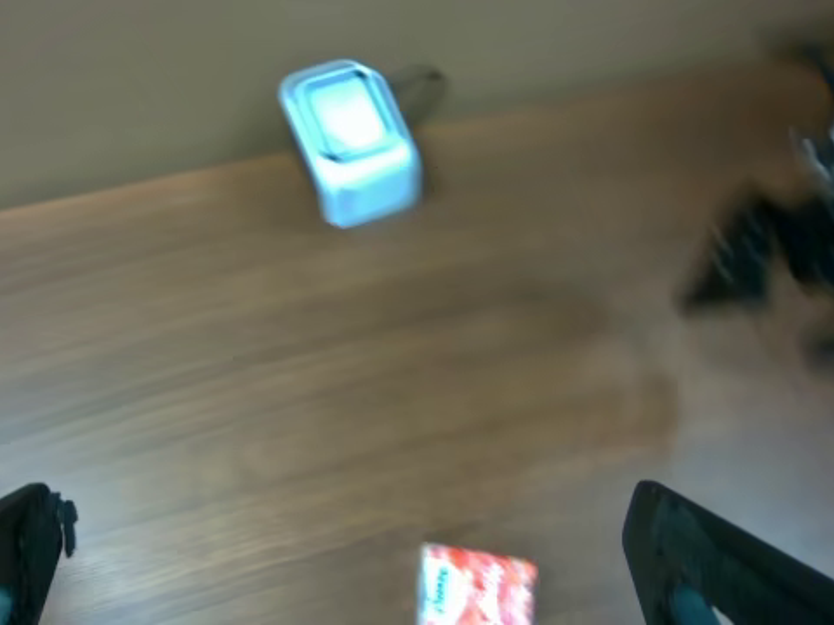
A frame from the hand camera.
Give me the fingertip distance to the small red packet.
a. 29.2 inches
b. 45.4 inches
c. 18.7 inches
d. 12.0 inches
d
